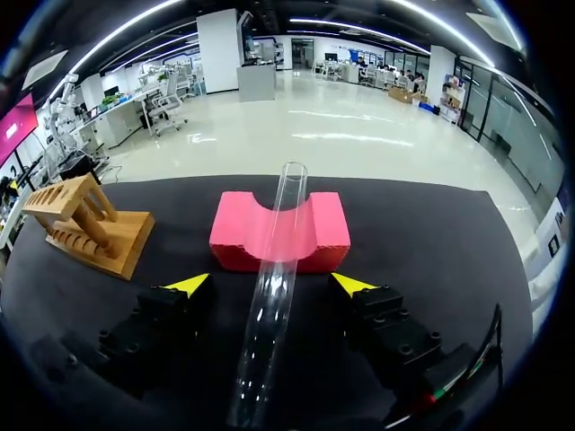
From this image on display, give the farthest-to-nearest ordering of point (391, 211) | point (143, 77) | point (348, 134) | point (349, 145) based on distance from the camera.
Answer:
point (143, 77), point (348, 134), point (349, 145), point (391, 211)

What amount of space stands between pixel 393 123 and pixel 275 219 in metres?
3.52

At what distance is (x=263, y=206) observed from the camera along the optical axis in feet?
0.56

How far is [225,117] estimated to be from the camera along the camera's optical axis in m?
2.63

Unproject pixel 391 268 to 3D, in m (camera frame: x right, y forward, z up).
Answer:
(0.089, 0.123, -0.046)

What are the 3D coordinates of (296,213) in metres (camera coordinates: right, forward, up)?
(0.013, 0.125, -0.003)

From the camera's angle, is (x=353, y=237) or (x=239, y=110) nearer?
(x=353, y=237)

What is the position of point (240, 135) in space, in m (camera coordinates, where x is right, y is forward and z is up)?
(-0.429, 2.126, 0.889)

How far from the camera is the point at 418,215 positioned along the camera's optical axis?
0.16 m

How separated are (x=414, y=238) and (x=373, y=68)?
695.0cm

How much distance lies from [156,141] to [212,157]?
1.27 m

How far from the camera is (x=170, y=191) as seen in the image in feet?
0.63

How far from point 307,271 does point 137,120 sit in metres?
4.29

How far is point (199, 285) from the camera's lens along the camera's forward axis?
95 millimetres

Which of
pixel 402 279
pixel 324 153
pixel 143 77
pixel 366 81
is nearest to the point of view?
pixel 402 279

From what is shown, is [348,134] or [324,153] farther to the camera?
[348,134]

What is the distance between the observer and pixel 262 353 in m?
0.08

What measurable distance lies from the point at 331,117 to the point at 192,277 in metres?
2.95

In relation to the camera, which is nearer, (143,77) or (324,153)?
(324,153)

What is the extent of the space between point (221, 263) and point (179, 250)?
4.6 cm

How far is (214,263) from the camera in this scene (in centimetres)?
13.2

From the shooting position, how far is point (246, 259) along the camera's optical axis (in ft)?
0.37

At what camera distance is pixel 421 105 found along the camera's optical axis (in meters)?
3.62
